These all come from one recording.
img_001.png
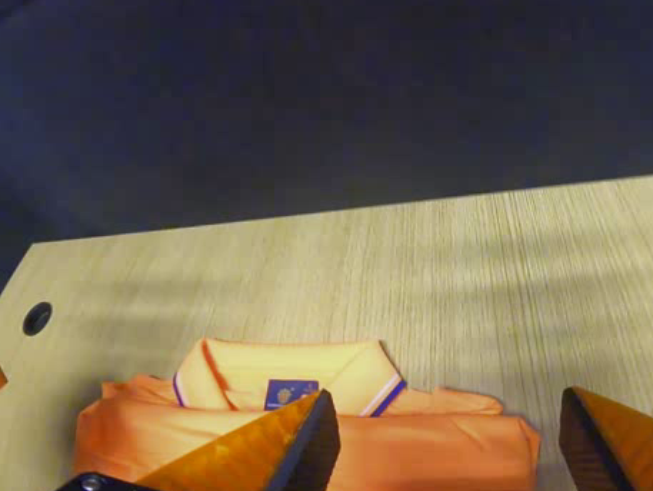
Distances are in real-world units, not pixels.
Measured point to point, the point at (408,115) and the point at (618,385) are two hundred fifty millimetres apart.
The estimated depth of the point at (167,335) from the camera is three hundred seventy-nine millimetres.
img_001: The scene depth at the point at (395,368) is two hundred ninety-one millimetres.
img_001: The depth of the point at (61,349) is four hundred seven millimetres.
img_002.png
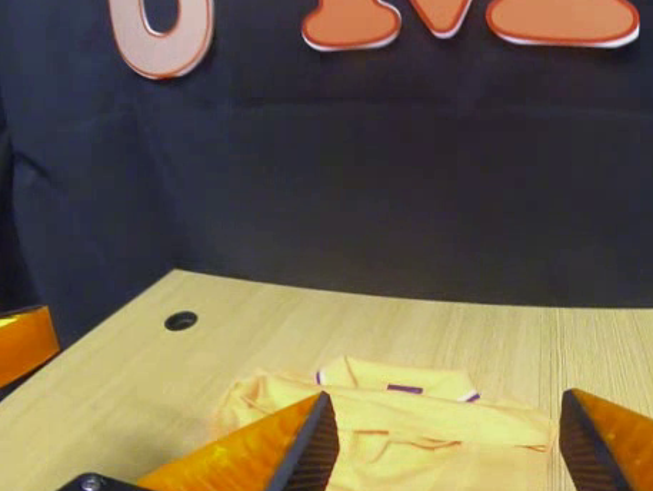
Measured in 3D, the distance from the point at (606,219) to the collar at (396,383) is three hundred thirteen millimetres.
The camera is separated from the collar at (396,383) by four hundred seventy-one millimetres.
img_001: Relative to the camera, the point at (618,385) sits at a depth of two hundred twenty millimetres.
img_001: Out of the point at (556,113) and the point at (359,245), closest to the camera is the point at (556,113).
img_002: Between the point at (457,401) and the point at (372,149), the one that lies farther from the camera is the point at (372,149).
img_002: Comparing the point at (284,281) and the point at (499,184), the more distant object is the point at (284,281).
